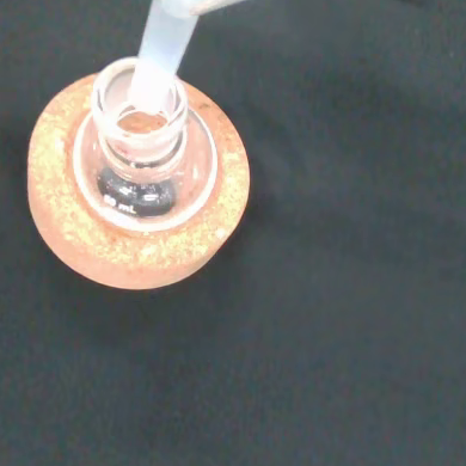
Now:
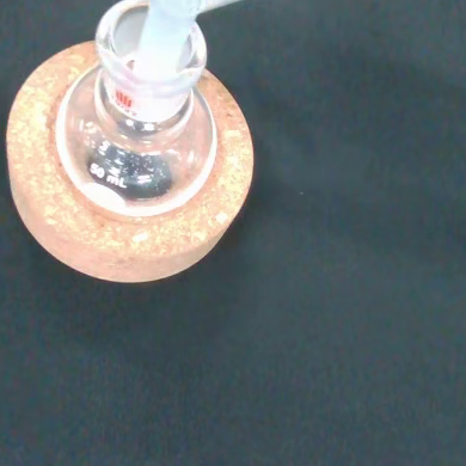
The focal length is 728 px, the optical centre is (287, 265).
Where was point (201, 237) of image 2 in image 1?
[202, 250]
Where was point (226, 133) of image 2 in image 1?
[225, 155]
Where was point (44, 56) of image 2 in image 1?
[61, 84]
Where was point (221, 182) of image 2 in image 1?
[220, 200]
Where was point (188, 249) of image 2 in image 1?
[190, 261]
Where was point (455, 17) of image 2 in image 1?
[436, 42]
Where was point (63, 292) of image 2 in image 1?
[76, 297]
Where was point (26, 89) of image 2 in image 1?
[46, 116]
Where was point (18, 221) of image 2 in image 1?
[36, 233]
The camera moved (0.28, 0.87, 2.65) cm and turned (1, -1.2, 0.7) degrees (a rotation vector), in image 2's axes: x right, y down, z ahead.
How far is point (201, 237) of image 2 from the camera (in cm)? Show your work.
Same point in image 1: (202, 250)
Lens distortion: small
Corrected for the turn = (202, 250) rotated by (-1, 1.2, -0.7) degrees = (217, 264)
Disparity in y = 264 − 237 = 27 px
Pixels from centre = 264 − 265 = -1 px
Depth = (focal length × move down − pixels from centre × move ahead) ÷ disparity = (728 × 0.87 − (-1) × 2.65) ÷ 27 = (633.36 − (-2.65)) ÷ 27 = 636.01 ÷ 27 = 23.6 cm
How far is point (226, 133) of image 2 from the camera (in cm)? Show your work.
Same point in image 1: (225, 155)
Lens distortion: small
Corrected for the turn = (225, 155) rotated by (-1, 1.2, -0.7) degrees = (239, 169)
Disparity in y = 169 − 133 = 36 px
Pixels from centre = 169 − 265 = -96 px
Depth = (focal length × move down − pixels from centre × move ahead) ÷ disparity = (728 × 0.87 − (-96) × 2.65) ÷ 36 = (633.36 − (-254.4)) ÷ 36 = 887.76 ÷ 36 = 24.7 cm
